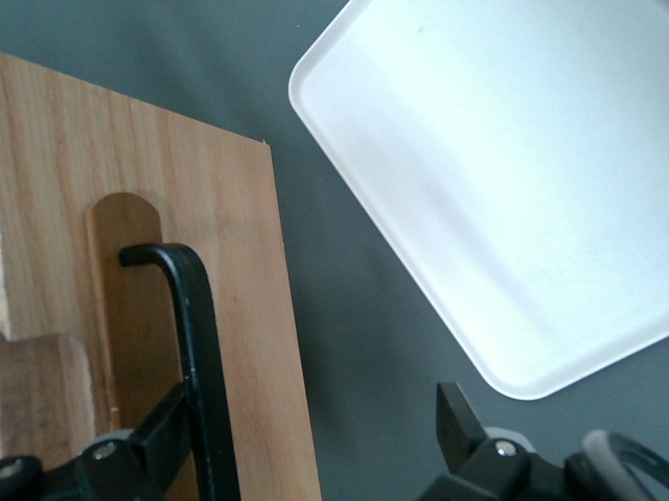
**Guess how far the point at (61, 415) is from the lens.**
~13.5cm

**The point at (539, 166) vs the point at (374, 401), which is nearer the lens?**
the point at (539, 166)

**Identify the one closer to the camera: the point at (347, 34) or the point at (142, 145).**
the point at (142, 145)

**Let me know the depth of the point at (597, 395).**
~30.8cm

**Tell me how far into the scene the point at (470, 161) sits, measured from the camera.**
~34.0cm

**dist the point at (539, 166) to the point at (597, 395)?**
~18.3cm

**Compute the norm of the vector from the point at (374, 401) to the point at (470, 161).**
~24.4cm

